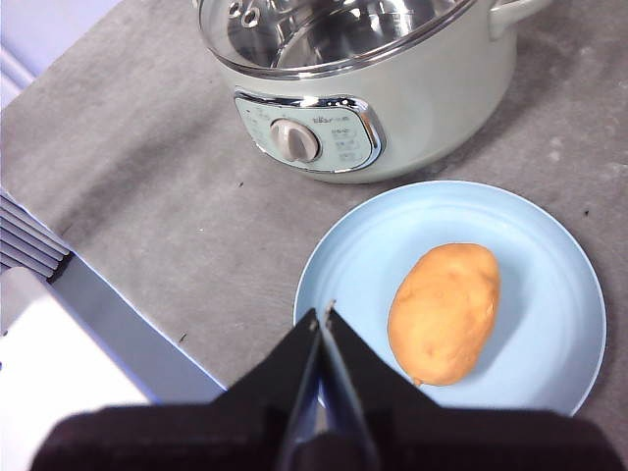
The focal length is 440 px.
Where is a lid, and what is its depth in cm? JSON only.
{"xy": [265, 38], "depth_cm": 36.2}
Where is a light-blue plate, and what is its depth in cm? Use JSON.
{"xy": [540, 362], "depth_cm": 28.1}
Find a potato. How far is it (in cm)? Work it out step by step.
Location: (444, 309)
Endpoints: (398, 289), (488, 334)
Size in pixels = sqrt((488 - 398)^2 + (334 - 289)^2) = 101 px
Real size: about 5.9 cm
Depth = focal length * real size / size in pixels = 440 * 5.9 / 101 = 25.7 cm
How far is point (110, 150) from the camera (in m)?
0.539
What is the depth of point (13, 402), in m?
0.419
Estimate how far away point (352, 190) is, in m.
0.398
